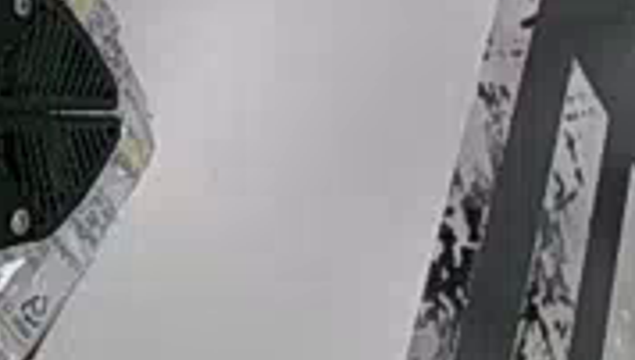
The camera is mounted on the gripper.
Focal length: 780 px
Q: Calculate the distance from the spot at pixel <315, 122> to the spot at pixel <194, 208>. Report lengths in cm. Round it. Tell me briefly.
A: They're about 8 centimetres apart.
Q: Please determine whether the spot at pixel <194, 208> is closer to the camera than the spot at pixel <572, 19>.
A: Yep
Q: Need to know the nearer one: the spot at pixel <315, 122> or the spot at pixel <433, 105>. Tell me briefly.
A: The spot at pixel <315, 122> is the nearer one.
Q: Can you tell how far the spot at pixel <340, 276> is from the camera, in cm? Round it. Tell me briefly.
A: Depth: 36 centimetres.
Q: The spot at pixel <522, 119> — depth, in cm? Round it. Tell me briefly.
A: Maybe 227 centimetres.
